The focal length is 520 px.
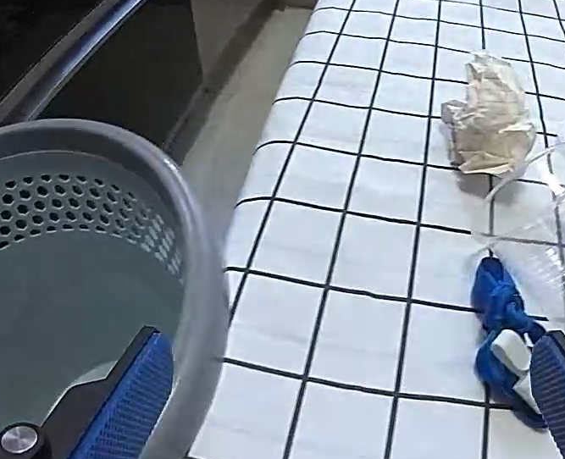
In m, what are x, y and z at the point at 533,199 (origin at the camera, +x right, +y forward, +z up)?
(0.140, 0.268, 0.016)

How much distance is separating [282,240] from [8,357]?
288mm

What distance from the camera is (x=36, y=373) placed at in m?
0.425

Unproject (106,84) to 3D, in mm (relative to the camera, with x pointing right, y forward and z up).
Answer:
(-241, 653, 190)

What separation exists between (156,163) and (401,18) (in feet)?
0.860

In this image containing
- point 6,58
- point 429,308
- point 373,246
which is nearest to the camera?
point 429,308

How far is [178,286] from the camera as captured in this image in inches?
13.38

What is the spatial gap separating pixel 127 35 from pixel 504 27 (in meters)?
0.506

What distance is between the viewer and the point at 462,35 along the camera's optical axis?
38.9 cm

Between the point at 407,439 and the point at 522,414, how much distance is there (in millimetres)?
50

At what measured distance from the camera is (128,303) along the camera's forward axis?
405mm

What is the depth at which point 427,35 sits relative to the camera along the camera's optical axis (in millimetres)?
389

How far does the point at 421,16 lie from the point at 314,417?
350mm

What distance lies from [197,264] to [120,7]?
0.555 meters

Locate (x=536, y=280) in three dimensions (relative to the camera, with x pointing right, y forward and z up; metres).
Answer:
(0.124, 0.233, -0.027)

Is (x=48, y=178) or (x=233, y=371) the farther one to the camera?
(x=48, y=178)

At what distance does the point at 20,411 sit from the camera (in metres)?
0.412

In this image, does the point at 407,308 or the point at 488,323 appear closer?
the point at 488,323

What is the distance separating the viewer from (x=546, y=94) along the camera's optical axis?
33.1 centimetres

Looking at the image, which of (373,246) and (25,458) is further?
(373,246)

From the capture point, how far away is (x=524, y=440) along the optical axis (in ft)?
0.602

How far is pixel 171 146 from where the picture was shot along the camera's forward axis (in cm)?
89.8

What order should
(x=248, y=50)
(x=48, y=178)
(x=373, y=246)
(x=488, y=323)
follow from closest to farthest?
(x=488, y=323)
(x=373, y=246)
(x=48, y=178)
(x=248, y=50)
